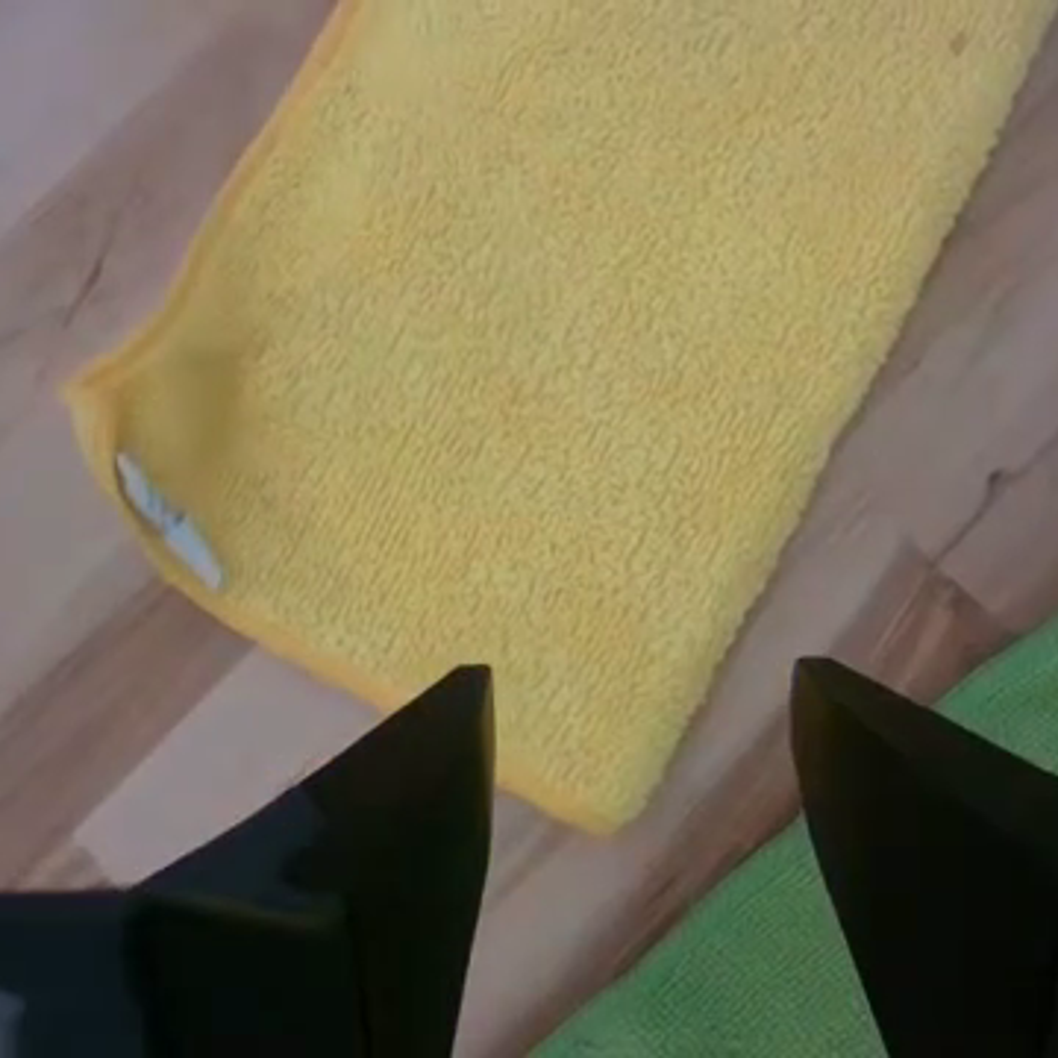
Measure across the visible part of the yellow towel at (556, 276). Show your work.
Real size ≈ 16.2 cm
Endpoints: (269, 123), (842, 429)
Apparent size = √((842 - 269)² + (429 - 123)²) = 650 px
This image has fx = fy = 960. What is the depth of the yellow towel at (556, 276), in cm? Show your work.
Depth = focal length · real size / apparent size = 960 · 16.2 / 650 = 23.9 cm
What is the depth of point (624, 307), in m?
0.225
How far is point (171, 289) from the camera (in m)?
0.238
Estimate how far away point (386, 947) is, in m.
0.064
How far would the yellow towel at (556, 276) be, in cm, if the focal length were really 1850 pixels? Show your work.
Depth = focal length · real size / apparent size = 1850 · 16.2 / 650 = 46.1 cm
